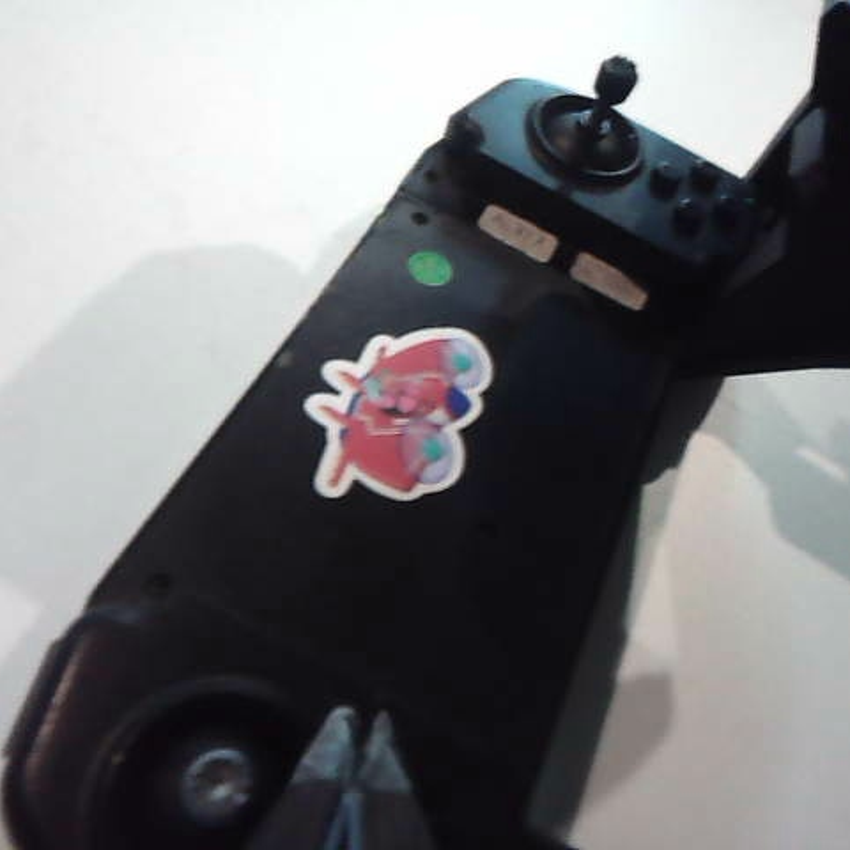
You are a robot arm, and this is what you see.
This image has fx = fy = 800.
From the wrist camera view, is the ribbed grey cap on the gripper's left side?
no
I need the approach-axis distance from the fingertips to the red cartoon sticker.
roughly 0.077 m
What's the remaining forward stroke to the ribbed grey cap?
roughly 0.137 m
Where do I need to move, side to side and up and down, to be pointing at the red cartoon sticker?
0.001 m to the right, 0.003 m up
